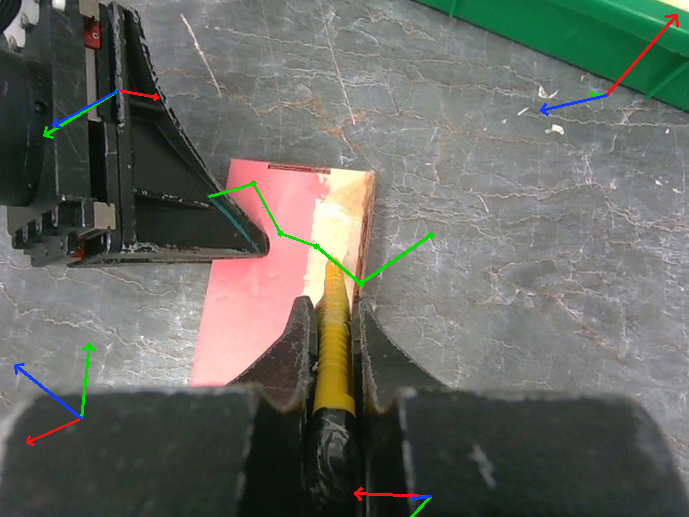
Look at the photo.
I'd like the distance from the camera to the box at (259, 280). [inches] Depth: 8.7in.
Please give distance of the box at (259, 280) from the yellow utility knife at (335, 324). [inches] That's roughly 4.1in.
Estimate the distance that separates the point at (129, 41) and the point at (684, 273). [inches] Roughly 11.8in.
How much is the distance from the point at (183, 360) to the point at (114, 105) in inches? About 5.7in.
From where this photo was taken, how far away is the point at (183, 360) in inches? It's roughly 9.5in from the lens.
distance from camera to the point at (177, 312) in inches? Approximately 9.7in.
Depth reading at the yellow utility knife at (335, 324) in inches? I'd say 4.9in.
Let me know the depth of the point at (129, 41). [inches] I'd say 6.5in.
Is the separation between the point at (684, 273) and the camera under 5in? No.
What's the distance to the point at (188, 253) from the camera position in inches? 7.2in, roughly.
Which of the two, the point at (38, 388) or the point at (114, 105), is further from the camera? I'd go with the point at (38, 388).
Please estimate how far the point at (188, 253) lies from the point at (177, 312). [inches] My estimate is 3.1in.
